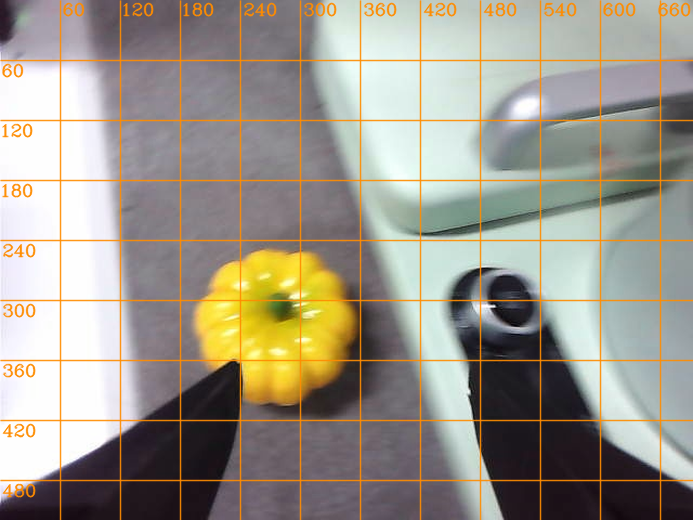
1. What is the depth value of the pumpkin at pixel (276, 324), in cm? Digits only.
23.9
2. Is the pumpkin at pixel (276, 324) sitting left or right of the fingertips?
left
